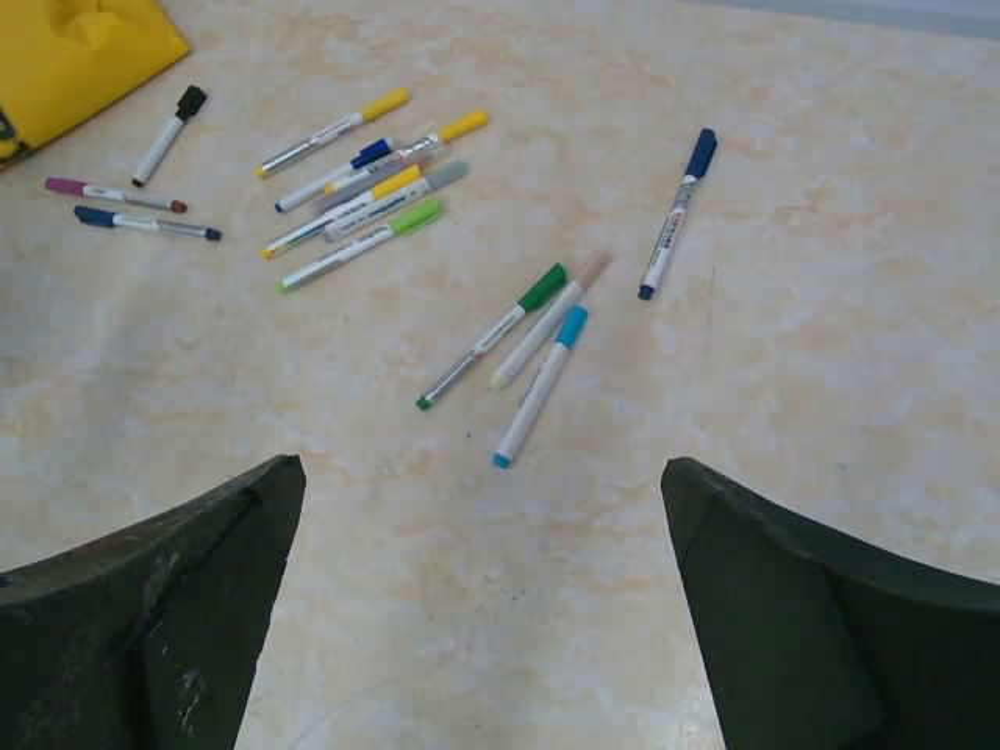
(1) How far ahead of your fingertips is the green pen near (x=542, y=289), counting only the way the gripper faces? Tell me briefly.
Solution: Around 245 millimetres to go.
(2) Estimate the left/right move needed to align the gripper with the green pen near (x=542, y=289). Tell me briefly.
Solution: 35 millimetres right or so.
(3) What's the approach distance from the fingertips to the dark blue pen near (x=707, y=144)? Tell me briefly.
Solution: Still 338 millimetres.
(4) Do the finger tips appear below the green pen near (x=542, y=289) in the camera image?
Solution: Yes.
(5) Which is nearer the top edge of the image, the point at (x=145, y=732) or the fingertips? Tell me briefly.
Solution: The fingertips are closer to the top edge than the point at (x=145, y=732).
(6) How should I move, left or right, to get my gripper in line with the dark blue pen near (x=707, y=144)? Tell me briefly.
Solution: Right.
